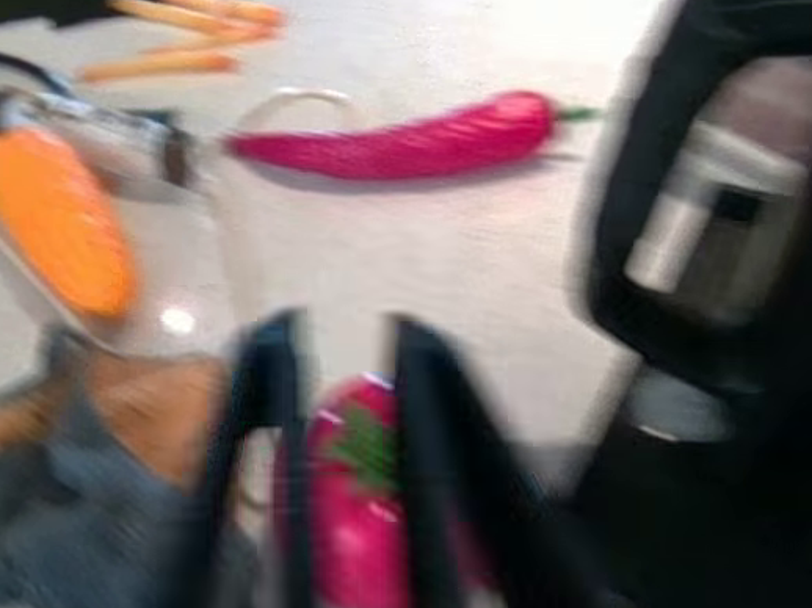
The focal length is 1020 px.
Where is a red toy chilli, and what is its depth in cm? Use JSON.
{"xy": [489, 135], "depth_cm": 48.9}
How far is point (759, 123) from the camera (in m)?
0.47
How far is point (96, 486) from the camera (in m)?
0.33
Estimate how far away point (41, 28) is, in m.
0.65
